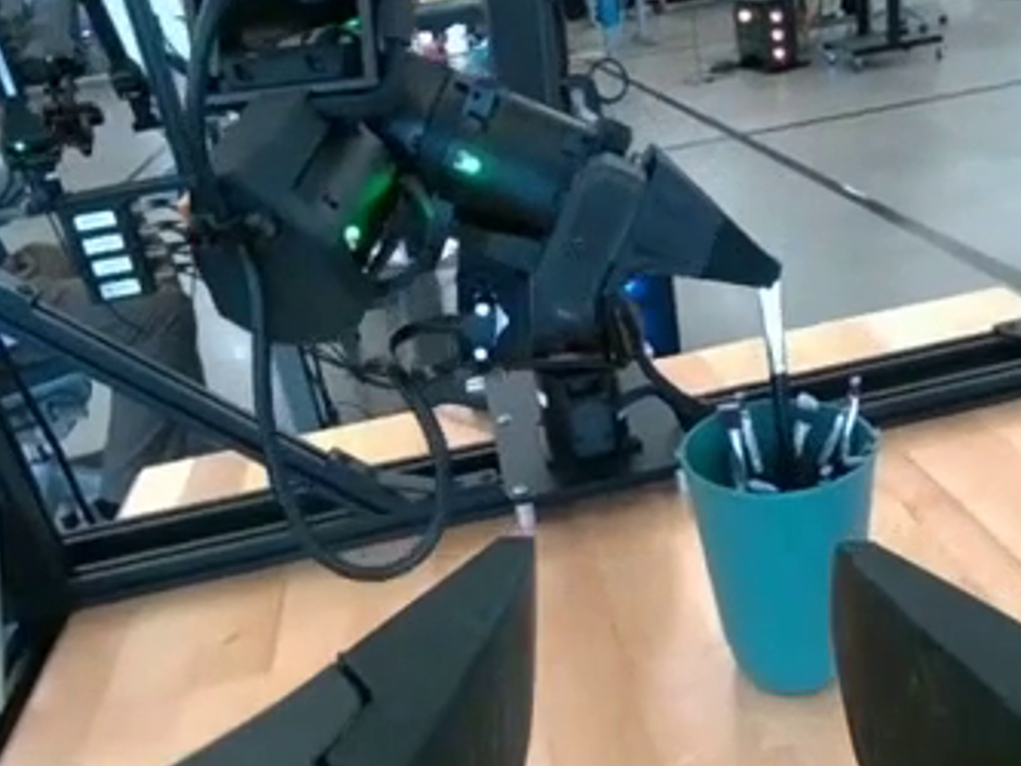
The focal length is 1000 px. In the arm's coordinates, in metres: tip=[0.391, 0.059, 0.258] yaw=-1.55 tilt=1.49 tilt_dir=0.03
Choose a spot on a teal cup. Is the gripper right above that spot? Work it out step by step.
Teal cup: pixel (777, 543)
Spot straight below the gripper: below the image
Error right in the image ≈ 0.034 m
Error up in the image ≈ 0.266 m
Image right, in the arm's axes = (cos(yaw), sin(yaw)) = (cos(-1.55), sin(-1.55)) = (0.021, -1.000)
Image up, in the arm's axes = (-sin(yaw), cos(yaw)) = (1.000, 0.021)
Move = error right × image right + error up × image up = 0.034 × (0.021, -1.000) + 0.266 × (1.000, 0.021) = (0.267, -0.028) m
Target = tip + move = (0.391, 0.059) + (0.267, -0.028) = (0.658, 0.031) m
Length of the move = √(0.267² + (-0.028)²) = 0.268 m
Lined up (within 0.02 m)? 0.268 ≥ 0.02, so no
